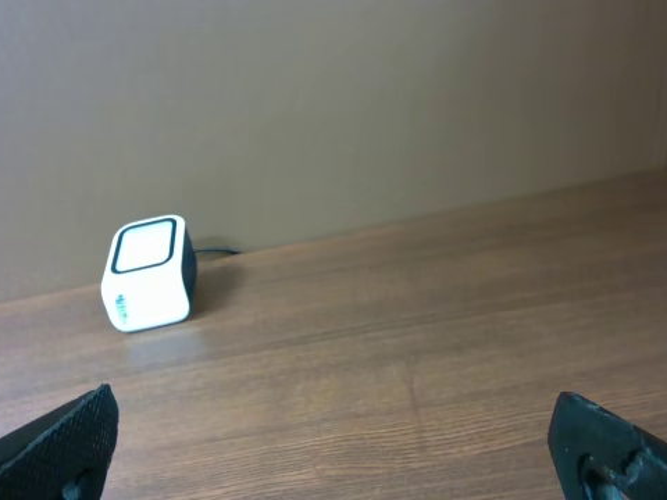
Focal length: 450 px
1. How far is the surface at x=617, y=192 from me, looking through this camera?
I'd say 60.2 centimetres.
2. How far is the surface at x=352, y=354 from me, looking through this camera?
I'd say 39.9 centimetres.
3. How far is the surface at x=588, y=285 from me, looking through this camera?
I'd say 42.9 centimetres.
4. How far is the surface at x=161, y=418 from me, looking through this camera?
I'd say 36.9 centimetres.
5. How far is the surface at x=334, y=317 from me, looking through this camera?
I'd say 45.7 centimetres.
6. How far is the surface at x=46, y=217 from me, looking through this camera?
I'd say 59.1 centimetres.
